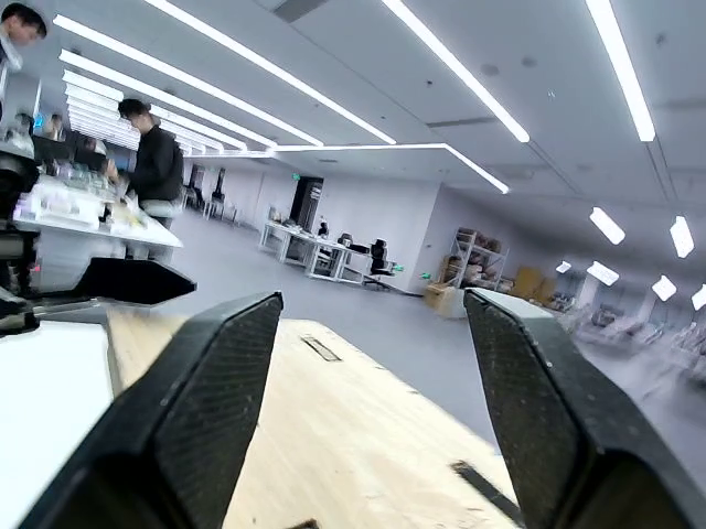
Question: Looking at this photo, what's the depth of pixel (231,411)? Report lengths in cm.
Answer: 7.2 cm

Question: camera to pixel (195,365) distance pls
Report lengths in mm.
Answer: 61 mm

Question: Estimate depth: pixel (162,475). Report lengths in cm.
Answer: 5.3 cm

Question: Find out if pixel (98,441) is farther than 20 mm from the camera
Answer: Yes

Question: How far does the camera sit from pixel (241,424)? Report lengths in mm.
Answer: 77 mm

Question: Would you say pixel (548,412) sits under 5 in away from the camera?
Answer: Yes

